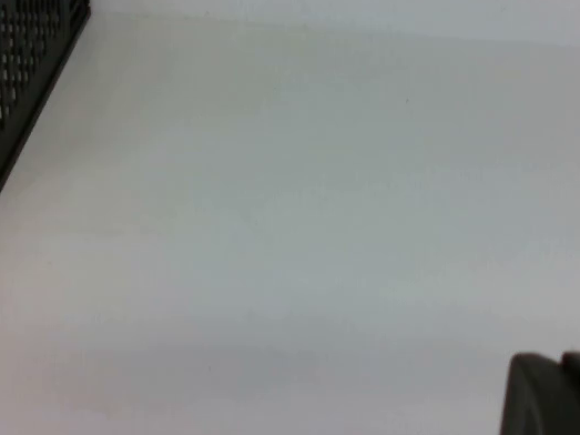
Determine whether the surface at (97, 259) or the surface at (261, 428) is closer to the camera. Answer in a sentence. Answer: The surface at (261, 428) is the nearer one.
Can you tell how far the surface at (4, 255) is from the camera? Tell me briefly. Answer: 33.7 centimeters, roughly.
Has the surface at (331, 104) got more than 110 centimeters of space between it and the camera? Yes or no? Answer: no
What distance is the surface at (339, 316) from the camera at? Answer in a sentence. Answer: The depth is 32.5 centimeters.
